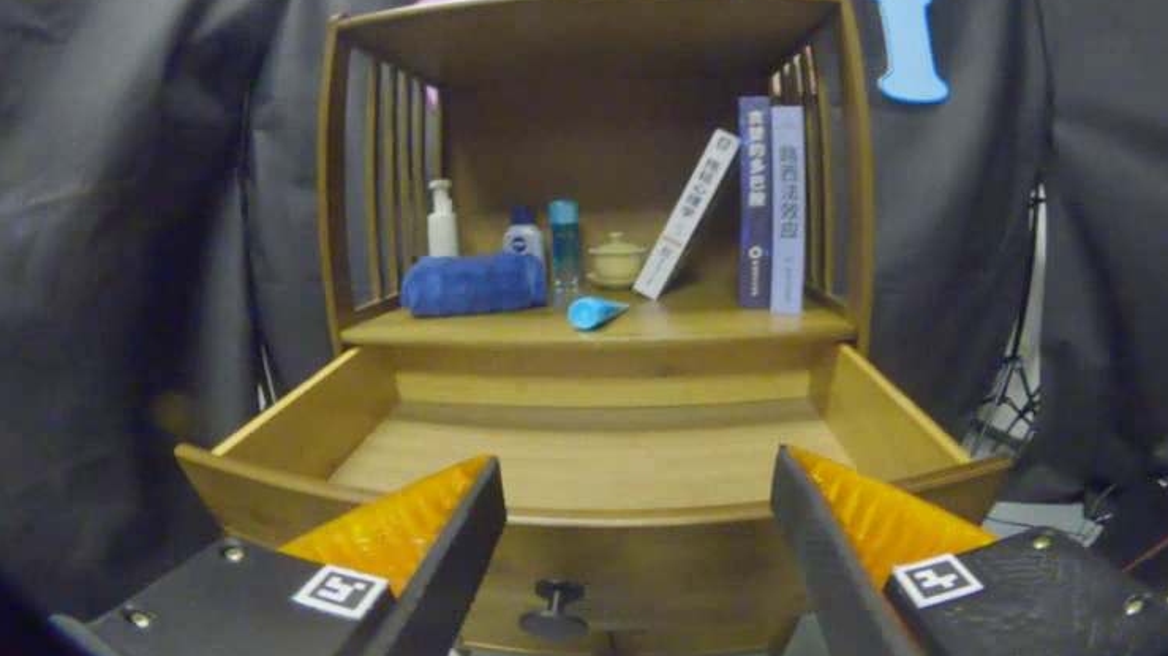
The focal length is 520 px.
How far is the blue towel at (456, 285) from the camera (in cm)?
61.6
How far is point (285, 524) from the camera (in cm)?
22.6
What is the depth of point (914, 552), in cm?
8.0
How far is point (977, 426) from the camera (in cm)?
112.7
